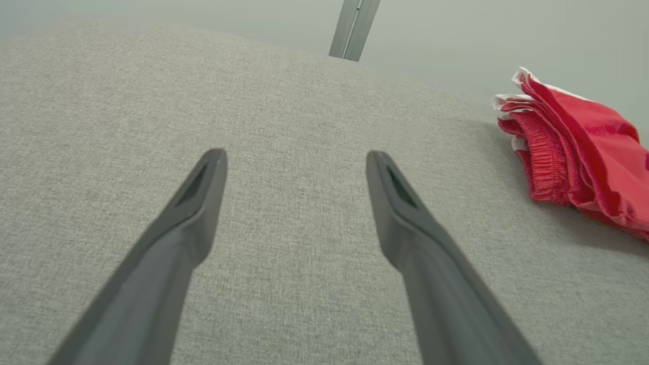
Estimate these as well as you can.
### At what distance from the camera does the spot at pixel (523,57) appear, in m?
The spot at pixel (523,57) sits about 0.800 m away.

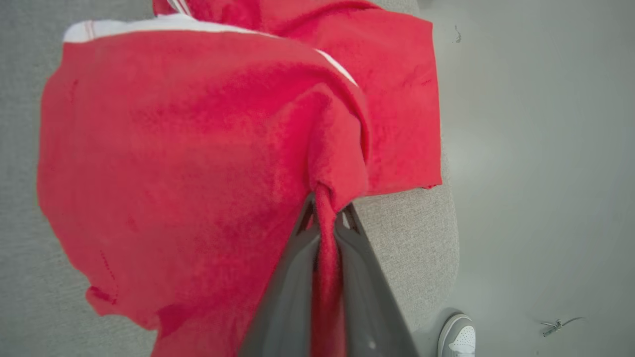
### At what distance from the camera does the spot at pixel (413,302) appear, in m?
The spot at pixel (413,302) sits about 0.209 m away.

